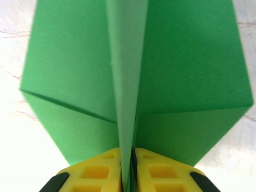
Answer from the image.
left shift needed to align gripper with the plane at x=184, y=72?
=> no
